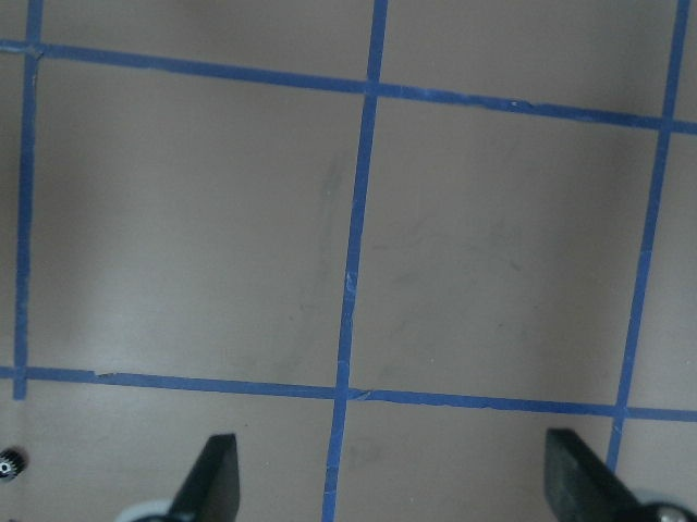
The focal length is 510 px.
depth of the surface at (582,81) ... 39.2 centimeters
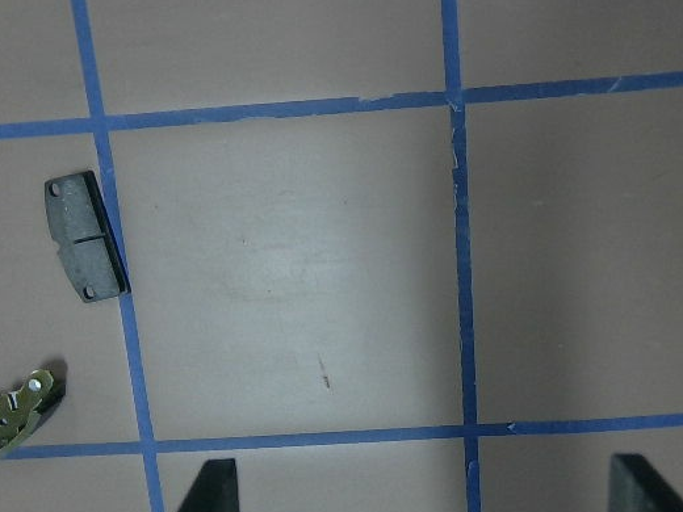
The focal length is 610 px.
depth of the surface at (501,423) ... 44.3 centimeters
